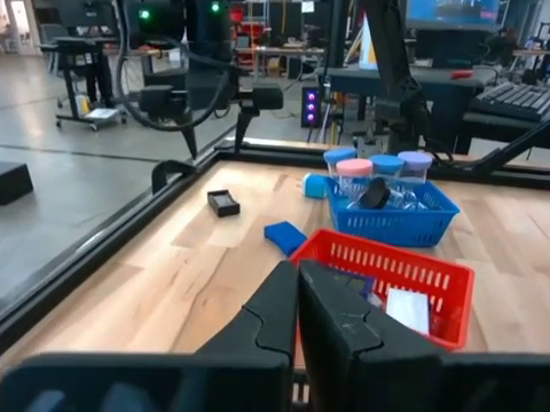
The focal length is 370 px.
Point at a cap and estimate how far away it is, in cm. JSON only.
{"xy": [353, 167], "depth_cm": 44.7}
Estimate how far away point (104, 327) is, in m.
0.34
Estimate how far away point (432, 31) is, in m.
1.11
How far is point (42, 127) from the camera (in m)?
4.17
